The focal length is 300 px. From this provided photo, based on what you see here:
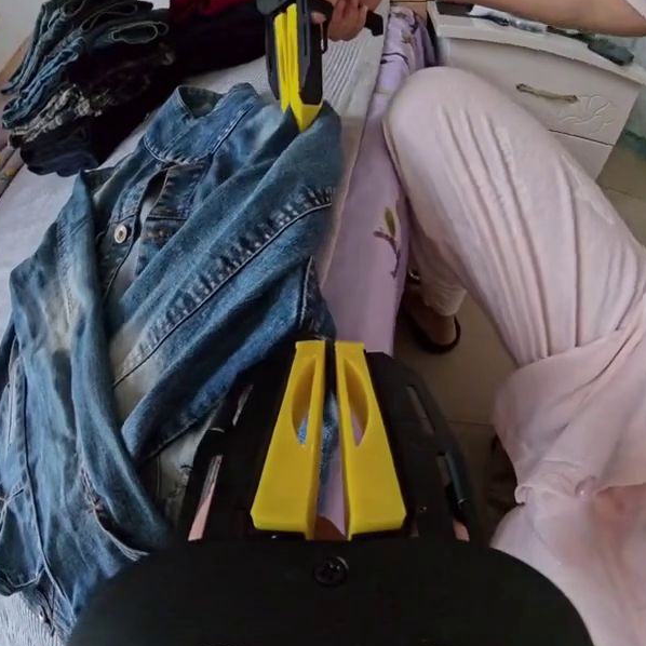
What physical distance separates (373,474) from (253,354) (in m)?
0.130

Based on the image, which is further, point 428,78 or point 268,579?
point 428,78

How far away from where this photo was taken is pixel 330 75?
0.385m

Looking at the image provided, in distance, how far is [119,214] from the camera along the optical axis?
1.048 feet

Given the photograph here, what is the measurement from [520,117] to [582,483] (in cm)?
30.5

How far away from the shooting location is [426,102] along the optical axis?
0.230 m

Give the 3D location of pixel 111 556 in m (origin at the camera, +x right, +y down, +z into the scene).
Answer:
(-0.149, 0.159, 0.142)

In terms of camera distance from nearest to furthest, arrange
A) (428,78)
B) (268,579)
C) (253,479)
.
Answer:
(268,579) → (253,479) → (428,78)

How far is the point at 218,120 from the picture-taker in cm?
32.9

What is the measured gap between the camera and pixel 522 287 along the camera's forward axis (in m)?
0.224

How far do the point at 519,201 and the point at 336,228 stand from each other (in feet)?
0.500

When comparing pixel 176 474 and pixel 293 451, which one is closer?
pixel 293 451

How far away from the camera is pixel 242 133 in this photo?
0.305 metres

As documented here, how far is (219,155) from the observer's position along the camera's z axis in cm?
30.5

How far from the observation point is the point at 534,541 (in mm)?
181

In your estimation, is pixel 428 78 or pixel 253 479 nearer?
pixel 253 479

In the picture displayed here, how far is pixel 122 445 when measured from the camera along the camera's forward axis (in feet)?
0.554

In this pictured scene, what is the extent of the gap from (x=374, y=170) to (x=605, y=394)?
0.282 metres

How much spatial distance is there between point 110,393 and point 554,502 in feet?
1.177

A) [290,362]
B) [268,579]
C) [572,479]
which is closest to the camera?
[268,579]

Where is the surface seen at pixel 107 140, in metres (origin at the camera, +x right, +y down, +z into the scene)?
(-0.438, -0.368, 0.463)

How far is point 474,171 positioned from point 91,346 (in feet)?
1.156

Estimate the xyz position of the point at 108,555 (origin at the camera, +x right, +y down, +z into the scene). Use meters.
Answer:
(-0.152, 0.159, 0.142)
